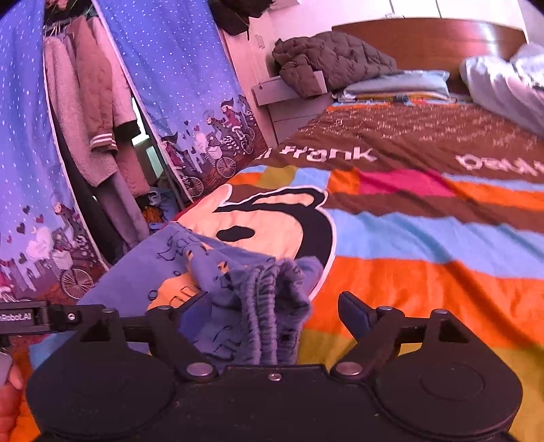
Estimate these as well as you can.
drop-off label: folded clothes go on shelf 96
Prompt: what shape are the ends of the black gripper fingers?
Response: rounded

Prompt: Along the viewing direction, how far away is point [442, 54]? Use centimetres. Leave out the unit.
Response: 104.2

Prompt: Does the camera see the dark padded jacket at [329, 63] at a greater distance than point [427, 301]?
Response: Yes

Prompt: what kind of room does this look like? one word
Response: bedroom

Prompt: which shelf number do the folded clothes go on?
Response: the folded clothes go on shelf 96.

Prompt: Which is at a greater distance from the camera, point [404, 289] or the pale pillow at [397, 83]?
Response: pale pillow at [397, 83]

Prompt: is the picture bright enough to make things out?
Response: yes, bright and fairly clear

